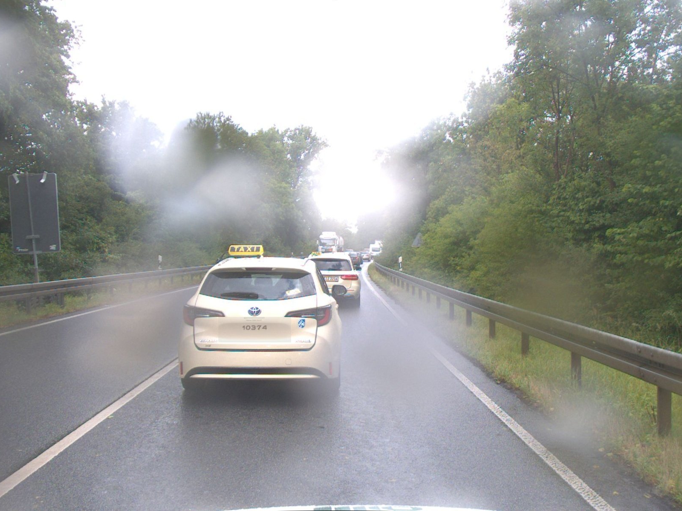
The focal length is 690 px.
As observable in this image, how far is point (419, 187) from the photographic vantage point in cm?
6857

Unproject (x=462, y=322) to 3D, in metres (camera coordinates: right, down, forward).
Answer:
(2.49, 1.32, 14.18)

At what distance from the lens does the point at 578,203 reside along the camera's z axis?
58.7 feet

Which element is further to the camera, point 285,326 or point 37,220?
point 37,220

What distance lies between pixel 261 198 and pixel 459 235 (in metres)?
35.2

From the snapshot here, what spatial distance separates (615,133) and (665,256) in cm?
405

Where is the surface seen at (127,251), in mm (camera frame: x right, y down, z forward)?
(-9209, -175, 29611)

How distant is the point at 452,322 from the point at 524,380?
6.56 metres

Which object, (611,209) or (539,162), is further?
(539,162)

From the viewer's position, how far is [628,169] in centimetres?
1538

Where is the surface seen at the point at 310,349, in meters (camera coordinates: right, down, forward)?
(-0.30, 0.88, 6.73)

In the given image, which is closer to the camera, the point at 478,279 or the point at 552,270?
the point at 552,270

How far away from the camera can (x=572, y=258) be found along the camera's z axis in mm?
17522

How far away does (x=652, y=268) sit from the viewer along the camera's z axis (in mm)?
13020

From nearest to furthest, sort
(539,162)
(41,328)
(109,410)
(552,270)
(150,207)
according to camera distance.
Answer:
1. (109,410)
2. (41,328)
3. (552,270)
4. (539,162)
5. (150,207)

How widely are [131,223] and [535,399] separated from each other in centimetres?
2882

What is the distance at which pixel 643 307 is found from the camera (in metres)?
13.9

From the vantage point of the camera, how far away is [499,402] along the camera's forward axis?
7.14 m

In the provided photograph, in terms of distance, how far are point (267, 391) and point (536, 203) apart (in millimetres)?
14118

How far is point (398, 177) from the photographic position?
186 ft

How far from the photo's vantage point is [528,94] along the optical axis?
2083cm

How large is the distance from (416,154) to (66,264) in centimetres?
3660

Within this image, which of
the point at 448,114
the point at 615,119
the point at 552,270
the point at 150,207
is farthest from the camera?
the point at 448,114
